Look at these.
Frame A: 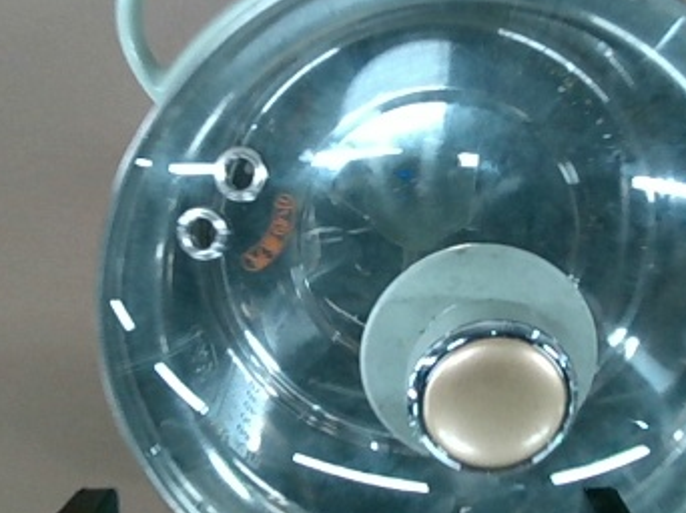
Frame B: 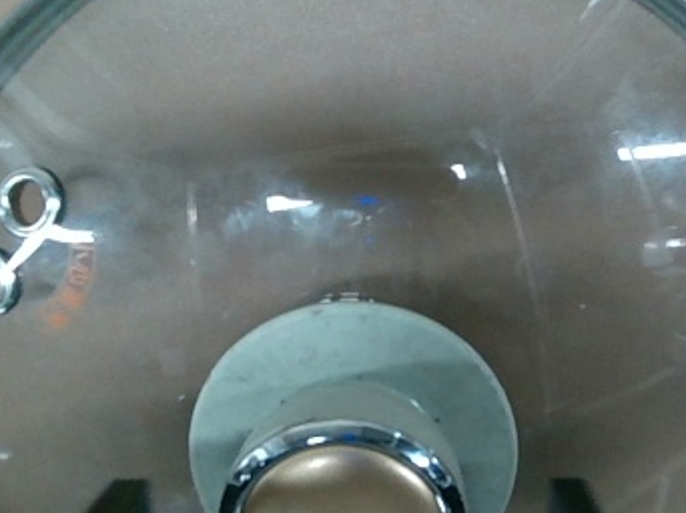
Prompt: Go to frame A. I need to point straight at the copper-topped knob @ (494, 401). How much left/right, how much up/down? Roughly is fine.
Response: Correction is 35 mm to the right and 9 mm up.

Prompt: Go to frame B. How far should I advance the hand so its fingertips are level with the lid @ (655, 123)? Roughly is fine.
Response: 28 mm in the pointing direction.

